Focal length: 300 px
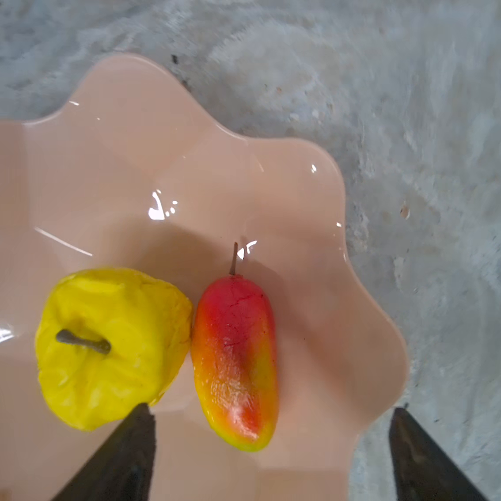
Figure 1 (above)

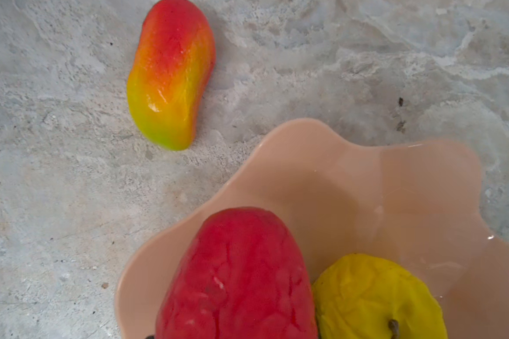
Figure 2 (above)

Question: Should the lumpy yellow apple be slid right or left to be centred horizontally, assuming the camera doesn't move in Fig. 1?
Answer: right

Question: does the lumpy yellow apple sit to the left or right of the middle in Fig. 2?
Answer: right

